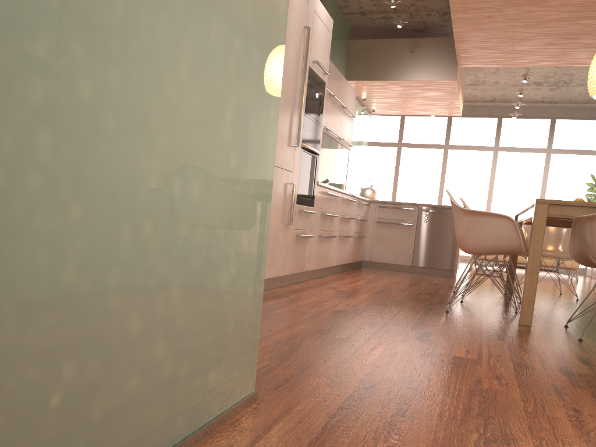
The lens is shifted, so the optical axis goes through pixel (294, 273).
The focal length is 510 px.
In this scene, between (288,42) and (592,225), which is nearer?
(592,225)

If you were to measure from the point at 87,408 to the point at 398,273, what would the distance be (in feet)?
19.2

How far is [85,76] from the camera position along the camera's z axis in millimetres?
741

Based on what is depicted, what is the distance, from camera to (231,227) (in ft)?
4.05

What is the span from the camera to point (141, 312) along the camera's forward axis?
0.94 metres

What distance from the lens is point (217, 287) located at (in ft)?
3.95

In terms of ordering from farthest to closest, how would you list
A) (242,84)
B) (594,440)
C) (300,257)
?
(300,257), (594,440), (242,84)

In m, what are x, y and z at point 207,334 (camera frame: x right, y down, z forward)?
(-0.20, 0.14, 1.18)

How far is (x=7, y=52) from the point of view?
2.03 feet

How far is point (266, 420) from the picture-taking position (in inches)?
53.5

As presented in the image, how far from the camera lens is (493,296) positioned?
190 inches

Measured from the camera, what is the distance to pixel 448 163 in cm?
1125

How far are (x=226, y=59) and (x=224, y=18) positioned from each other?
8 centimetres

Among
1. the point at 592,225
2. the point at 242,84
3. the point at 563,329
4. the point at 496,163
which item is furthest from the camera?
the point at 496,163

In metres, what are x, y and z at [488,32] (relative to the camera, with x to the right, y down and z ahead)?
(2.15, -2.66, 5.69)

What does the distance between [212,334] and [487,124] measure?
36.6ft

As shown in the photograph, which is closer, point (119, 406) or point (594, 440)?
point (119, 406)

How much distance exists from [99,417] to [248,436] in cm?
47

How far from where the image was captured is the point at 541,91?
9750 mm

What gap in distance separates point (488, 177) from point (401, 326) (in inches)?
361

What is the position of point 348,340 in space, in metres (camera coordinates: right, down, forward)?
(0.25, 0.31, 2.39)

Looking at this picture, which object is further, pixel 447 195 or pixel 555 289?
pixel 447 195

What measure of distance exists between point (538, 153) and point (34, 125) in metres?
11.6
